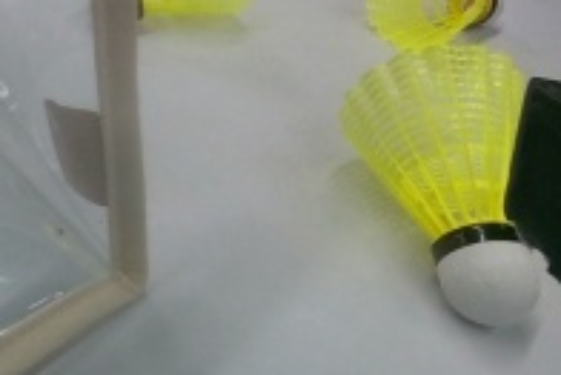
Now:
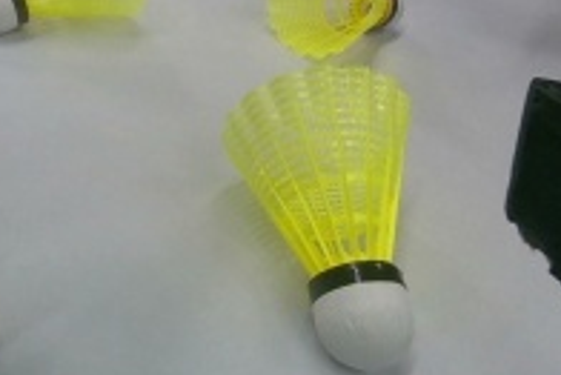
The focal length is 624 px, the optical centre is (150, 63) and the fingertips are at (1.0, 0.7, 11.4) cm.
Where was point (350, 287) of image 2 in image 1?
[474, 246]
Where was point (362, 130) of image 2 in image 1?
[480, 103]
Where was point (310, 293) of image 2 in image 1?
[433, 255]
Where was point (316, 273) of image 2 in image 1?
[439, 235]
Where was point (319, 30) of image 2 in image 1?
[418, 26]
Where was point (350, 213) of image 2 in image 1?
[472, 179]
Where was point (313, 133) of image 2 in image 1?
[433, 106]
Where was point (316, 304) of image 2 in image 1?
[440, 264]
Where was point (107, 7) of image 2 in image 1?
[215, 4]
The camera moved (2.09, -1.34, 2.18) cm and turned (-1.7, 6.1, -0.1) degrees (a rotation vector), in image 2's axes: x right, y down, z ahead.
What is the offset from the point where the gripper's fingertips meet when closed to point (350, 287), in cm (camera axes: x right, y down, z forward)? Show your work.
Match in image 1: (474, 246)
Lens distortion: small
With the camera's turn undone = (474, 246) rotated by (1.7, -6.1, 0.1) degrees = (391, 218)
Parallax in y = 218 - 287 = -69 px
Pixels from centre = 218 - 63 = 155 px
Depth = (focal length · move down - pixels from centre · move ahead) / parallax = (624 · (-1.34) - 155 · 2.18) / (-69) = (-836.16 - 337.9) / (-69) = -1174.06 / (-69) = 17.0 cm
Right of the camera = (x - centre x) · depth / focal length = (350 - 150) · 17.0 / 624 = 5.4 cm
Down from the camera = (y - centre y) · depth / focal length = (287 - 63) · 17.0 / 624 = 6.1 cm
Offset = (right, down, depth) - fingertips = (5.4, 6.1, 17.0) - (1.0, 0.7, 11.4) = (4.4, 5.4, 5.6) cm
If I closed now, would that point be between the fingertips? no
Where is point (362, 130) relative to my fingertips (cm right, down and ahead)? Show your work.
Match in image 1: (480, 103)
Lens distortion: small
With the camera's turn undone = (480, 103) rotated by (1.7, -6.1, 0.1) degrees = (399, 83)
Parallax in y = 83 - 130 = -47 px
Pixels from centre = 83 - 63 = 20 px
Depth = (focal length · move down - pixels from centre · move ahead) / parallax = (624 · (-1.34) - 20 · 2.18) / (-47) = (-836.16 - 43.6) / (-47) = -879.76 / (-47) = 18.7 cm
Right of the camera = (x - centre x) · depth / focal length = (362 - 150) · 18.7 / 624 = 6.4 cm
Down from the camera = (y - centre y) · depth / focal length = (130 - 63) · 18.7 / 624 = 2.0 cm
Offset = (right, down, depth) - fingertips = (6.4, 2.0, 18.7) - (1.0, 0.7, 11.4) = (5.4, 1.3, 7.3) cm
If I closed now, would that point be between the fingertips? no
